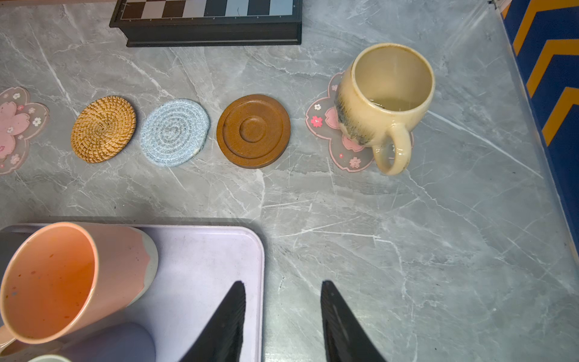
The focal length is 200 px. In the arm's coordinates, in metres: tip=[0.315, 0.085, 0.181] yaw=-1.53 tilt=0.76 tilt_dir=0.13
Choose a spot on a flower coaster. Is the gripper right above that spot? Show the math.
Flower coaster: pixel (322, 125)
Going straight down, the gripper lands at: (291, 259)
Error right in the image ≈ 0.048 m
Error up in the image ≈ 0.175 m
Image right, in the arm's axes = (cos(yaw), sin(yaw)) = (cos(-1.53), sin(-1.53)) = (0.041, -0.999)
Image up, in the arm's axes = (-sin(yaw), cos(yaw)) = (0.999, 0.041)
Move = error right · image right + error up · image up = 0.048 · (0.041, -0.999) + 0.175 · (0.999, 0.041) = (0.177, -0.041) m
New position = tip + move = (0.315, 0.085) + (0.177, -0.041) = (0.492, 0.044) m
Length of the move = √(0.177² + (-0.041)²) = 0.182 m
Lined up (within 0.02 m)? 0.182 ≥ 0.02, so no
